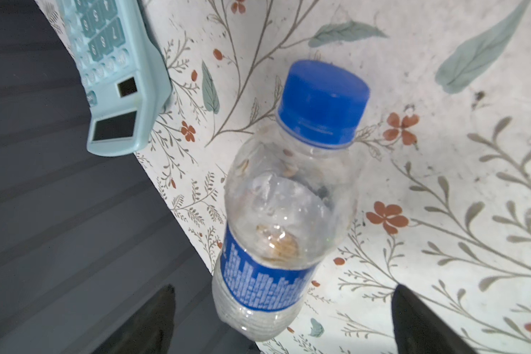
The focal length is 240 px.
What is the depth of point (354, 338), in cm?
18.3
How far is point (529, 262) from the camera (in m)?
0.10
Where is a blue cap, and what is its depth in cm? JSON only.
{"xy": [326, 96], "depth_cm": 7.4}
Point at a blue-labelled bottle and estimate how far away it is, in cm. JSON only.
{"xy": [290, 186], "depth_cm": 9.1}
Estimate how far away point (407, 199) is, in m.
0.12
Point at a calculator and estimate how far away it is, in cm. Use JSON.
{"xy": [121, 66], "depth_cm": 17.7}
